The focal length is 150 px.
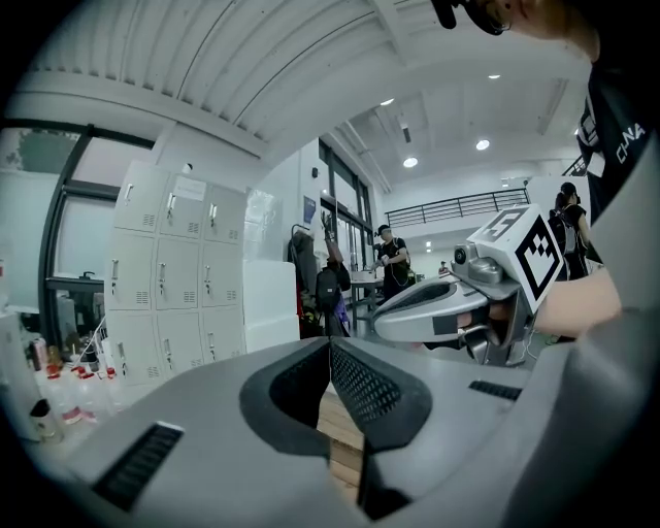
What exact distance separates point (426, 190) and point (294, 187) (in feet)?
18.695

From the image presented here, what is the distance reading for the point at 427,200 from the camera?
5413 mm

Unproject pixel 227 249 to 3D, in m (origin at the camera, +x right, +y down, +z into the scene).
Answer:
(-0.757, -0.097, 1.034)

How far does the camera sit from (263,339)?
1139 millimetres

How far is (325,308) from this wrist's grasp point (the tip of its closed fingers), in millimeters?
1840

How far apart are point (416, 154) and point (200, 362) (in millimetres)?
6898

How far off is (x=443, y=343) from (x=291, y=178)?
8.610 ft

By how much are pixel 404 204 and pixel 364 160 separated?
8.396 ft

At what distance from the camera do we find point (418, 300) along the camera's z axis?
165mm

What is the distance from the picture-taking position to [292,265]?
1478 millimetres

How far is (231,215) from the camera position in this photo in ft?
3.498

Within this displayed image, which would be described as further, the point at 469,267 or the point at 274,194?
the point at 274,194

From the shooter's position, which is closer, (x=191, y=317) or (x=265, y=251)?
(x=191, y=317)

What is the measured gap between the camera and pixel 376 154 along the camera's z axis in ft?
15.284

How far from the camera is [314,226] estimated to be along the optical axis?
1925 millimetres

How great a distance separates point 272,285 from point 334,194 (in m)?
3.186

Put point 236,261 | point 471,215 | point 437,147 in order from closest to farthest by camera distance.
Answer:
point 236,261 < point 437,147 < point 471,215

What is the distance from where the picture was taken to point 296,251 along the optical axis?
1.896 m

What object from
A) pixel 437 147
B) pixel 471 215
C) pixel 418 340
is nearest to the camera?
pixel 418 340

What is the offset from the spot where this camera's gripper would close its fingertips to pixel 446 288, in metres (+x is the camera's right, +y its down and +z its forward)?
(0.127, -0.023, 0.046)

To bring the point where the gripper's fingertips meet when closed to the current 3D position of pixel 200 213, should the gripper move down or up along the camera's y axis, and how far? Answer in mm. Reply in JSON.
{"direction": "up", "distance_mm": 388}

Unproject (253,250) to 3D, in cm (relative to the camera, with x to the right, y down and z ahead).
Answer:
(-66.3, -10.5, 127.1)

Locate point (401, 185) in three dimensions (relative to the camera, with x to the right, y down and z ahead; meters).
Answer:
(3.114, -3.354, 6.038)

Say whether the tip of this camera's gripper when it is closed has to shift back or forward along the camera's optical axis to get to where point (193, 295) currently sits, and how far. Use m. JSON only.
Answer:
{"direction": "forward", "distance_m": 0.699}

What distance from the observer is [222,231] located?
1004 millimetres

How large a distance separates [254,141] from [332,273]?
6.489ft

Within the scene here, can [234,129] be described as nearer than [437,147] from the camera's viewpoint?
Yes
